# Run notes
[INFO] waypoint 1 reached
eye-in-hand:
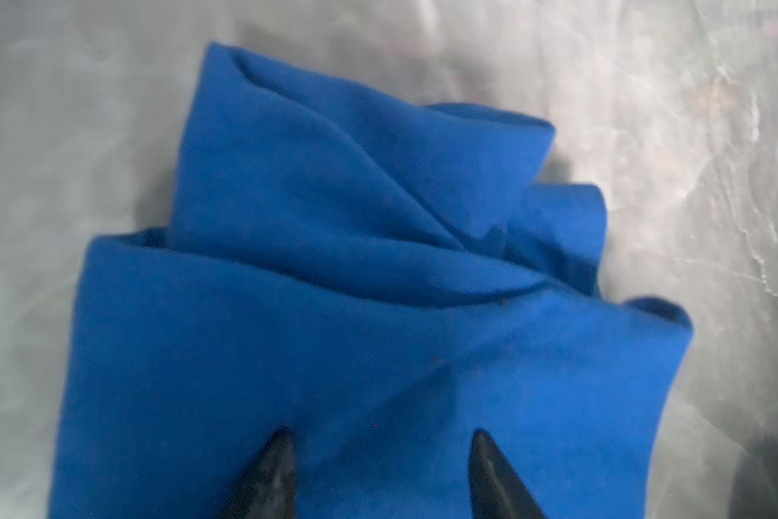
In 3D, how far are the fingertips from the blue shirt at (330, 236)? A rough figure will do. 2in away.
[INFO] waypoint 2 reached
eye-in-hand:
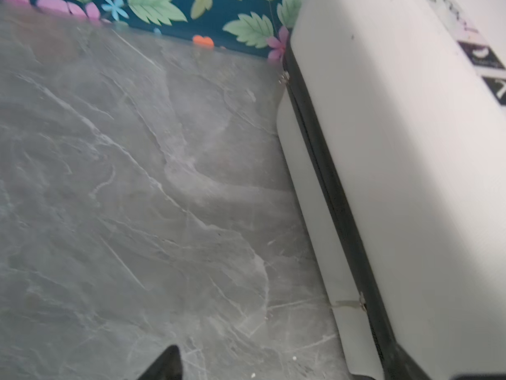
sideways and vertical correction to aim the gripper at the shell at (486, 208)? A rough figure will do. The offset is 3in right and 1in up.
